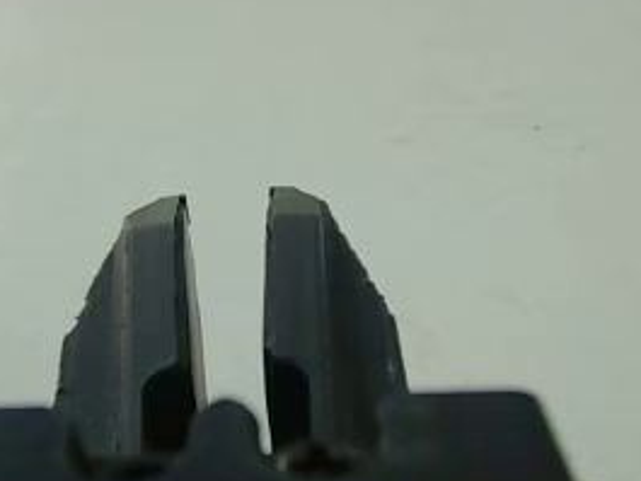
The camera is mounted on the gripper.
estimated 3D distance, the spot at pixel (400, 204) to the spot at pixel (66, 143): 13 centimetres
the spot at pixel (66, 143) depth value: 27 centimetres
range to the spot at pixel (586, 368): 15 centimetres
